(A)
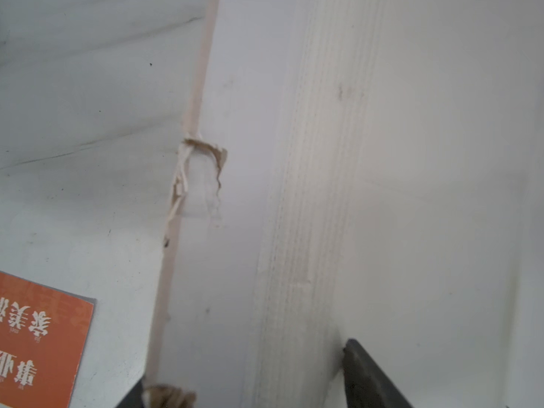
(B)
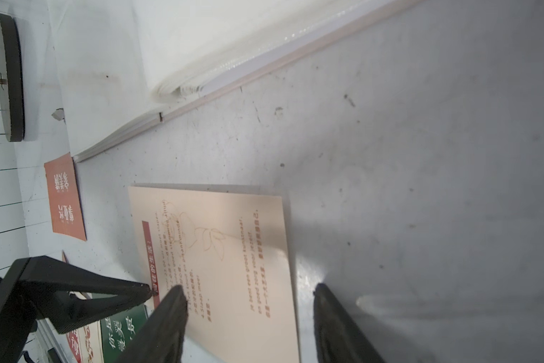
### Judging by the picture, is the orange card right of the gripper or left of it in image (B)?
left

